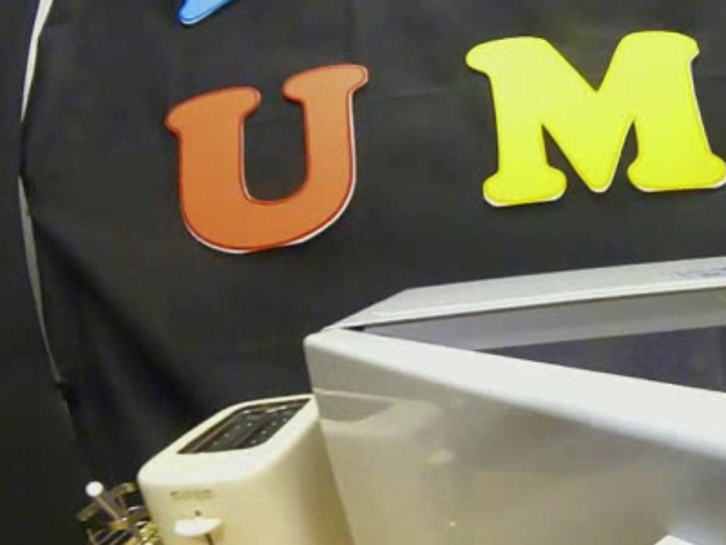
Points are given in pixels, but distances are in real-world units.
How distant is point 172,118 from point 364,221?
364mm

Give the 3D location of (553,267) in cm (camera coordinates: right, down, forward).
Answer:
(24.0, -1.2, 71.2)

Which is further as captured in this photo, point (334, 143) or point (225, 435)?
point (334, 143)

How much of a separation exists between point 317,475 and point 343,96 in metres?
0.58

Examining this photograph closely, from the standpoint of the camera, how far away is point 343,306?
761mm

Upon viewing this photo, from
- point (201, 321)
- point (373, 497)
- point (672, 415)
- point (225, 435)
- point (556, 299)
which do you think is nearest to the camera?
point (672, 415)

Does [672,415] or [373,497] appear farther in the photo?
[373,497]

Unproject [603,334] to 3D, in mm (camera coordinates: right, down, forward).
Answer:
(148, 41, 333)

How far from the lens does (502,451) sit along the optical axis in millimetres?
180

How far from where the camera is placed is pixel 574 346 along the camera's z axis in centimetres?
34.6

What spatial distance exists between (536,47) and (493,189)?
0.25m

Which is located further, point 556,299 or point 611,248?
point 611,248

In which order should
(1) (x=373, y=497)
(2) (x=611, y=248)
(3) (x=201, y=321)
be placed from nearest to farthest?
(1) (x=373, y=497), (2) (x=611, y=248), (3) (x=201, y=321)

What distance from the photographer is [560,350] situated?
1.138ft

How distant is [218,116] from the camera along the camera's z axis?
0.82 metres

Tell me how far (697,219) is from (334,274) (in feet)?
1.61

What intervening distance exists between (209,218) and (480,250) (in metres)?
0.38

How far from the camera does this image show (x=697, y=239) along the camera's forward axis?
67.2cm

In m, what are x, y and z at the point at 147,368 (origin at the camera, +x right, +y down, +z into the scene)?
(-0.329, 0.144, 0.820)

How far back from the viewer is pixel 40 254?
0.82m

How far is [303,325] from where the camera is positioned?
0.77 m

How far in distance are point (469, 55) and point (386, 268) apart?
0.36 metres

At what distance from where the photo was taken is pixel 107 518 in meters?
0.45
